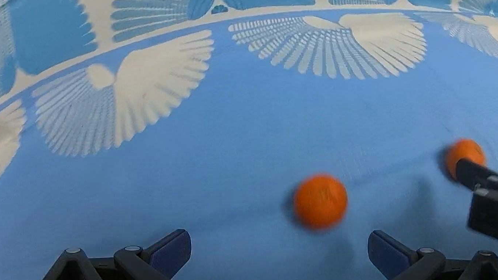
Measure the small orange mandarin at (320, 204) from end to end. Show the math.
True size ≈ 3.6 cm
Opposite edges: (320, 174), (320, 228)
Apparent size = 228 - 174 = 54 px
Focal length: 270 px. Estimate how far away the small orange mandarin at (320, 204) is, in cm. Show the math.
Depth = focal length * true size / apparent size = 270 * 3.6 / 54 = 18.0 cm
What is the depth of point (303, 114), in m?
0.242
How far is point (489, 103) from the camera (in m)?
0.247
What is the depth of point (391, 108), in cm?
24.3
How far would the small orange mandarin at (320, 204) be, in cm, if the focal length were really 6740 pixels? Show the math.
Depth = focal length * true size / apparent size = 6740 * 3.6 / 54 = 449.3 cm
